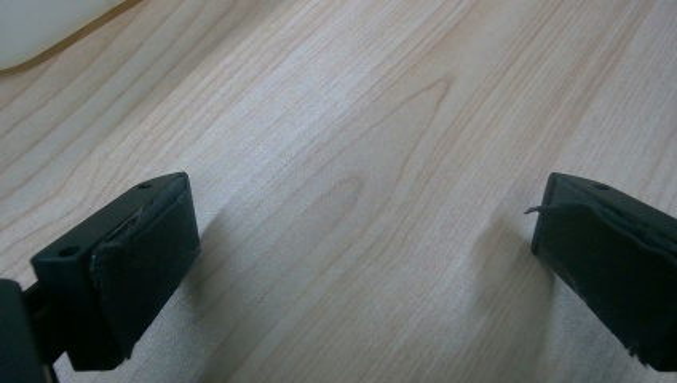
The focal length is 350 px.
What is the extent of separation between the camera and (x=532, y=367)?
0.09 metres

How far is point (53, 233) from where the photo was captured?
0.318ft

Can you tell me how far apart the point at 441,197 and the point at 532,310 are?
0.124 ft

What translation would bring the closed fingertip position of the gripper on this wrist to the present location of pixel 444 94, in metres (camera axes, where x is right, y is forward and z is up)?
(0.025, 0.004, 0.034)

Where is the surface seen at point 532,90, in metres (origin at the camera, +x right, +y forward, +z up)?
(0.066, 0.117, 0.034)

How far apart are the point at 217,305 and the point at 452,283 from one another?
6.2cm

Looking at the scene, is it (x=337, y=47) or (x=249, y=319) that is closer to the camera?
(x=249, y=319)

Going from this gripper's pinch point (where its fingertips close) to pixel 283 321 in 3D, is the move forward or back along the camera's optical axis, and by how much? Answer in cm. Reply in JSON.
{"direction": "back", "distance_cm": 2.3}

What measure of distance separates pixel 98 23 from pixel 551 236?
16.2 centimetres

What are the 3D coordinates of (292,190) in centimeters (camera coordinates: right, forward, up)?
(-1.3, 10.2, 0.0)

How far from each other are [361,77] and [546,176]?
66 millimetres

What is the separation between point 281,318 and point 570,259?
6.8 centimetres

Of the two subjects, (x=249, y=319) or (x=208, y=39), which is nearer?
(x=249, y=319)

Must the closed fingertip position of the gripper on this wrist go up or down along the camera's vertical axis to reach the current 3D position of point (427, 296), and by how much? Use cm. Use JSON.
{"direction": "down", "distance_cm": 2.5}

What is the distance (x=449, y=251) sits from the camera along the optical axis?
9.5 centimetres

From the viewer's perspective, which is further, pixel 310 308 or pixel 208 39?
pixel 208 39

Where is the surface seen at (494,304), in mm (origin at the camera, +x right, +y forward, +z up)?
(41, 90, -29)

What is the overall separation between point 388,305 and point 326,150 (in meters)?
0.05

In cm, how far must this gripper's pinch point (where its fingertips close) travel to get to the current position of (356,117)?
2.6

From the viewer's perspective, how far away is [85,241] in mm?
56

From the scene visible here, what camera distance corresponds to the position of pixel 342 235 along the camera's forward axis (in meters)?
0.10

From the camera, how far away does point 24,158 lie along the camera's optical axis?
0.11m

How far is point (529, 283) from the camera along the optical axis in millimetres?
92

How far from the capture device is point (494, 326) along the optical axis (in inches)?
3.47

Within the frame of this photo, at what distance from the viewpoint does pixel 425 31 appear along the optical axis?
4.98 inches
